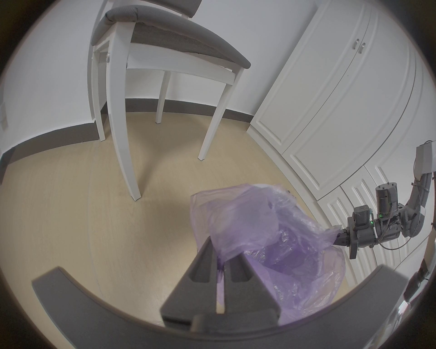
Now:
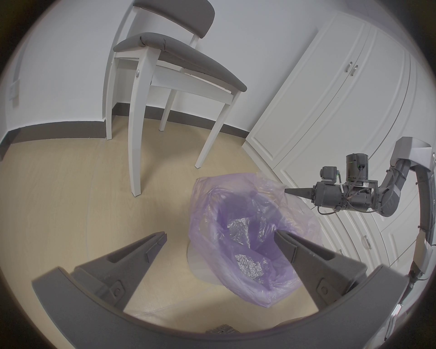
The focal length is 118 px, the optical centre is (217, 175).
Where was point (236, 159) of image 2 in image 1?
[242, 146]
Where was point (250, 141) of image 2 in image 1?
[255, 125]
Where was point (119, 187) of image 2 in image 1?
[117, 192]
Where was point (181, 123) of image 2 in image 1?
[179, 112]
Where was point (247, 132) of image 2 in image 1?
[251, 116]
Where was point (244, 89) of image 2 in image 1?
[248, 66]
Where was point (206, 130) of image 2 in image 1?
[208, 117]
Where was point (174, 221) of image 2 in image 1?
[180, 223]
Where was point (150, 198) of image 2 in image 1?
[152, 200]
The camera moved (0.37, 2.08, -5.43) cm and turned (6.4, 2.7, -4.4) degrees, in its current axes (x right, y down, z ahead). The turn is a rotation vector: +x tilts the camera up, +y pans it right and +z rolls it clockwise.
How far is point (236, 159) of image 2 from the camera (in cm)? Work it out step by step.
Same point in image 1: (242, 146)
Lens distortion: small
Corrected for the turn = (242, 146) rotated by (-6.4, -2.7, 4.4) degrees = (237, 162)
Parallax in y = 162 - 159 = 3 px, too small to triangulate
Depth by eye ≈ 89.6 cm
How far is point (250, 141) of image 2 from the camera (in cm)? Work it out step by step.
Same point in image 1: (255, 125)
Lens distortion: small
Corrected for the turn = (255, 125) rotated by (-6.4, -2.7, 4.4) degrees = (251, 143)
Parallax in y = 143 - 141 = 2 px, too small to triangulate
Depth by eye ≈ 103.1 cm
